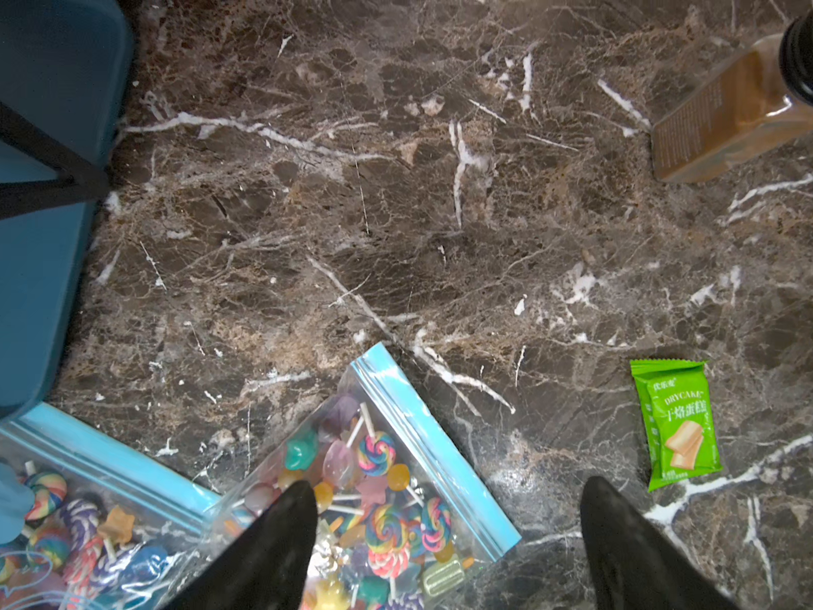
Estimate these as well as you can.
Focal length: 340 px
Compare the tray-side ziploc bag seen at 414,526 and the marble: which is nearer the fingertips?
the tray-side ziploc bag
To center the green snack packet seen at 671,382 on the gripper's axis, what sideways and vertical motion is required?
5.8 in to the right and 2.3 in down
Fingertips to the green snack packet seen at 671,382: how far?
7.9 in
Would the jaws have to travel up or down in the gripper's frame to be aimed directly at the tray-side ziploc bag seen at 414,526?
down
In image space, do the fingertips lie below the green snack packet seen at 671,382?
yes
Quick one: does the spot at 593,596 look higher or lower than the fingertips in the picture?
lower
